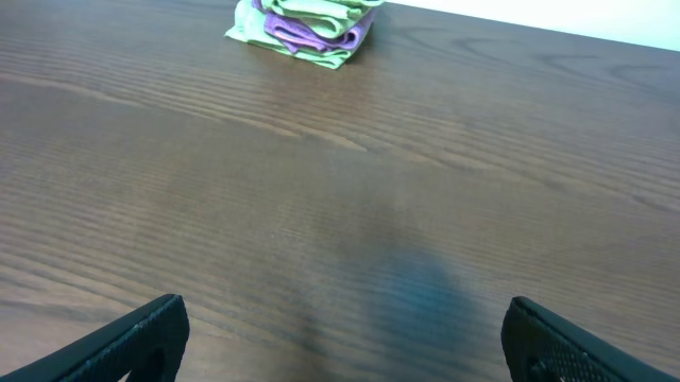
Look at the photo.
The purple cloth located at 287,28: how far in front of the fingers, along the direction the hand points (m)?
0.339 m
Quick one: lateral offset from the jaws to the purple cloth located at 287,28 (m)?
0.060 m left
How far above or below the gripper's pointing line does the purple cloth located at 287,28 sit in the in-hand camera (m)?
0.068 m up
